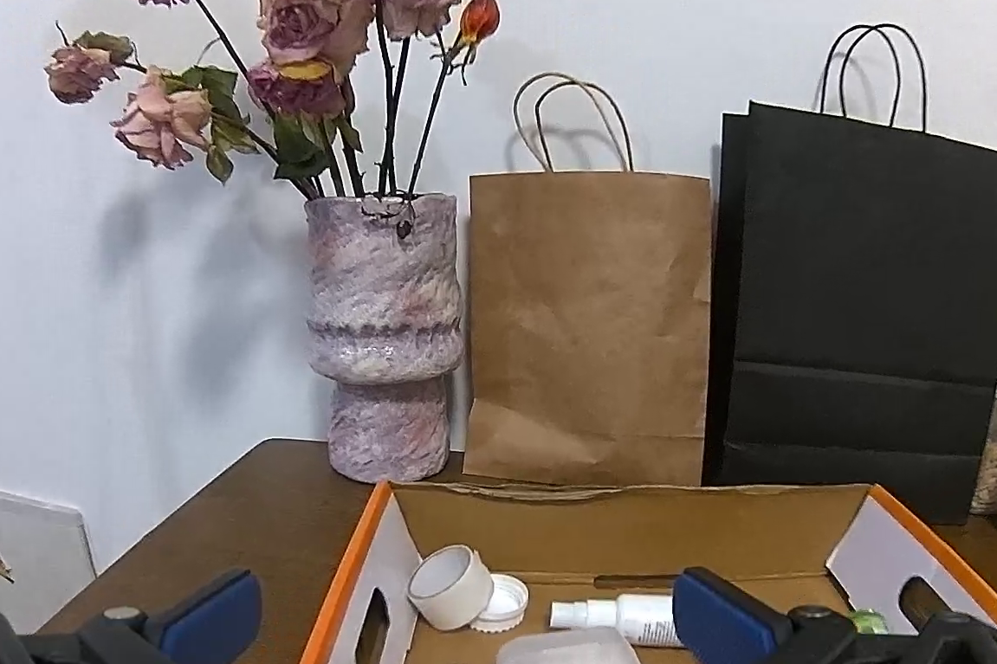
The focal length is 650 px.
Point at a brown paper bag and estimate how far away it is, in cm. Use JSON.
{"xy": [585, 330], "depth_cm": 52.6}
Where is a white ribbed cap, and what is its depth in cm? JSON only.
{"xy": [505, 606], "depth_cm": 35.8}
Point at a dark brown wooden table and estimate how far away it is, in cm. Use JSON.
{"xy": [266, 493], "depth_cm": 53.5}
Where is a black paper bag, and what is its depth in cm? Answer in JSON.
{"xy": [862, 320], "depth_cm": 43.6}
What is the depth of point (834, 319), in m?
0.442
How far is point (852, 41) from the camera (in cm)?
45.6
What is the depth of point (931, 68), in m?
0.443
